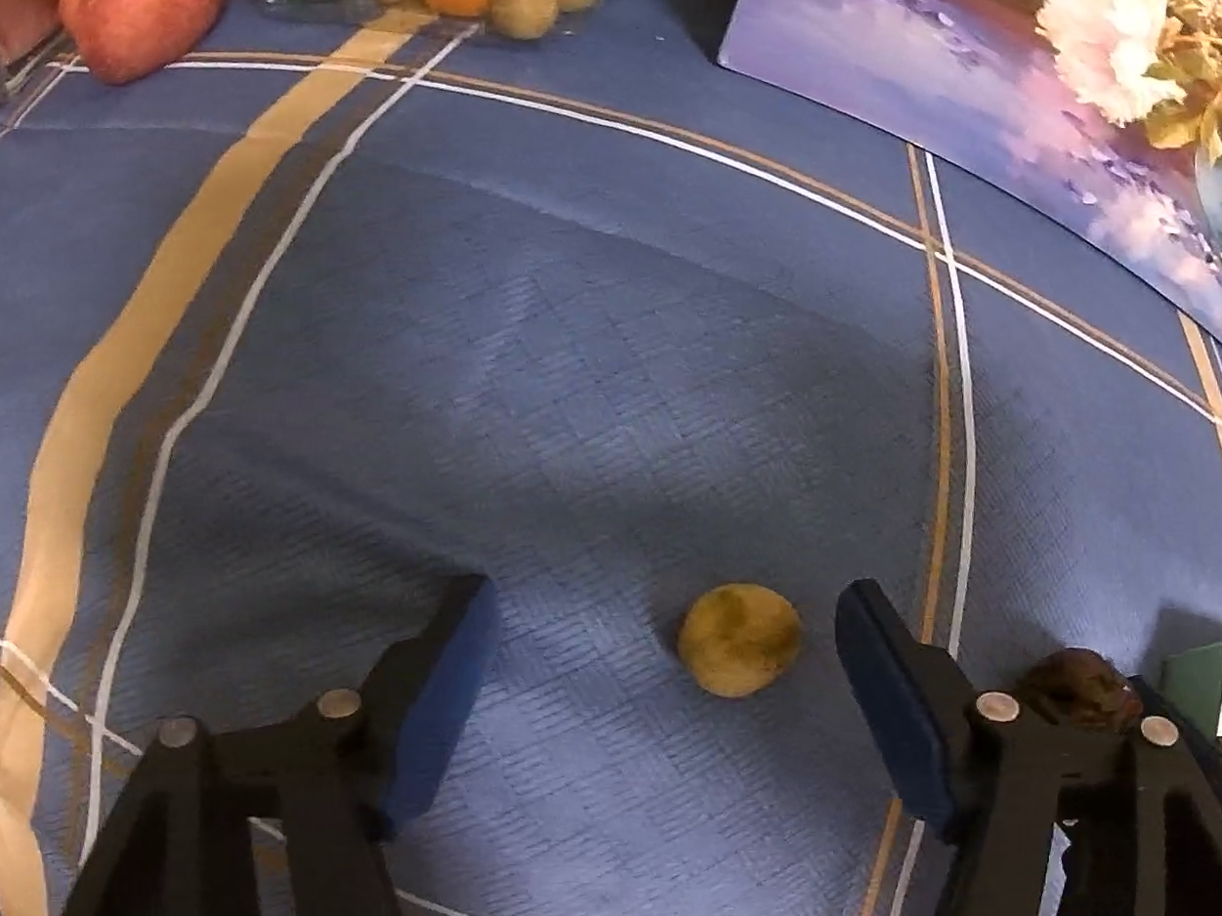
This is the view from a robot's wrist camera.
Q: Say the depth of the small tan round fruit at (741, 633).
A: 11.5 centimetres
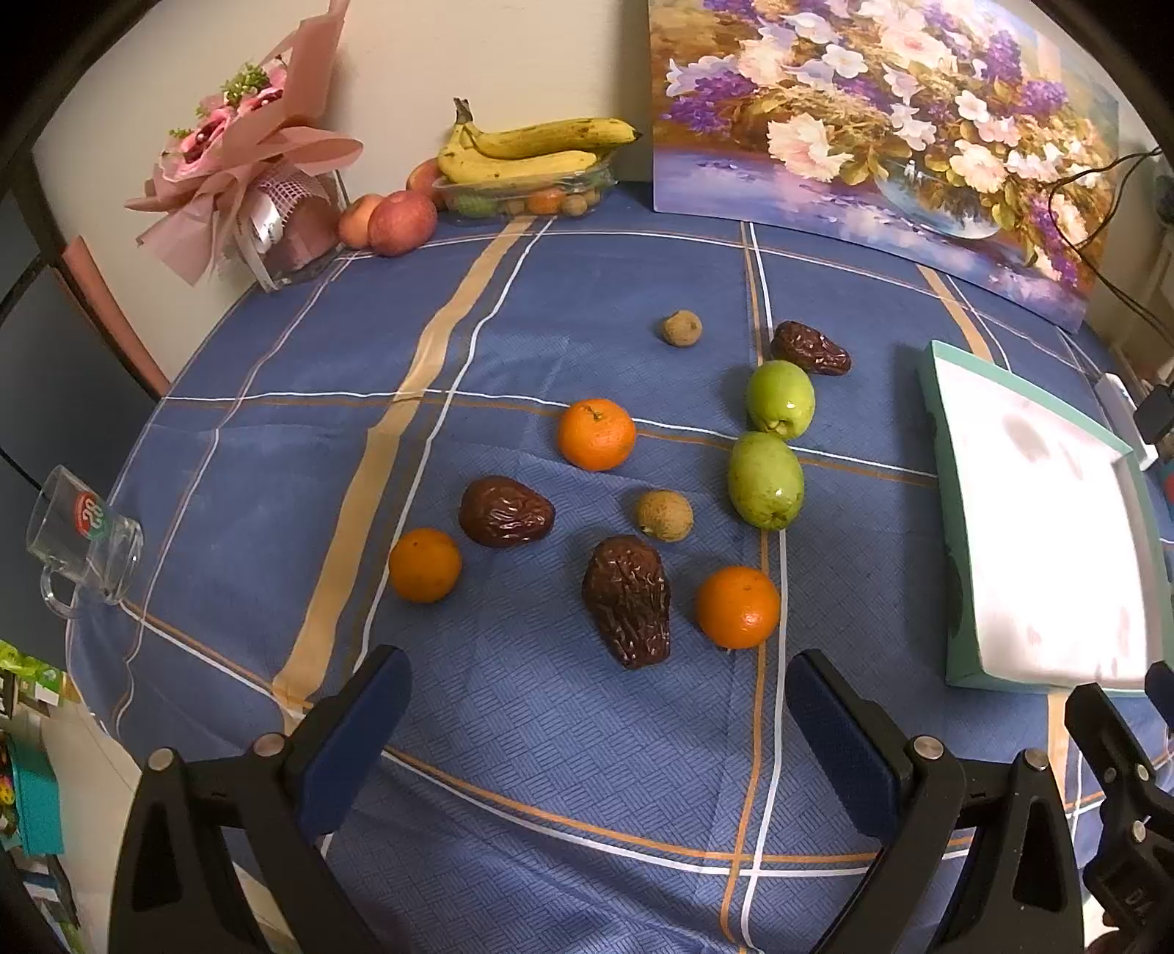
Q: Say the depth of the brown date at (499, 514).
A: 20.2 centimetres
